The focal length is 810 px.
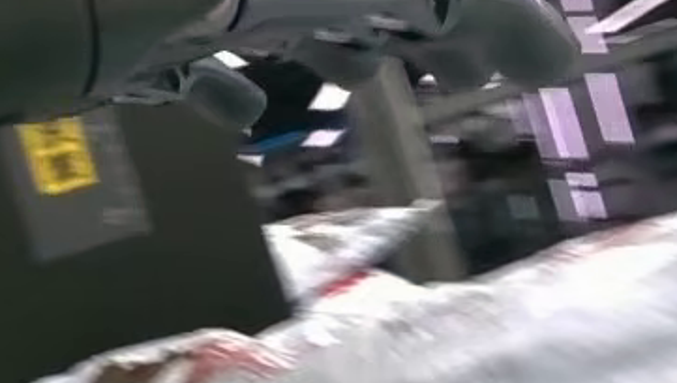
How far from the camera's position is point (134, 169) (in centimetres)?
36.6

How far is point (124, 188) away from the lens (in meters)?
0.365

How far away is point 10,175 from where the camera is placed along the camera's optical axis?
1.180 ft

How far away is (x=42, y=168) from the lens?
14.23 inches

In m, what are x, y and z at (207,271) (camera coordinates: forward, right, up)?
(0.367, -0.060, -0.037)

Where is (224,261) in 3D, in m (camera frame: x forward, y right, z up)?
(0.368, -0.052, -0.033)

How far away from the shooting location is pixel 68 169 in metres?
0.363

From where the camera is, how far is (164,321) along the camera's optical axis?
363 millimetres

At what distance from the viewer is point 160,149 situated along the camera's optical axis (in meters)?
0.368

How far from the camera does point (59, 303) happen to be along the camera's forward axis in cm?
35.9

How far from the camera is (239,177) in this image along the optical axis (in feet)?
1.219
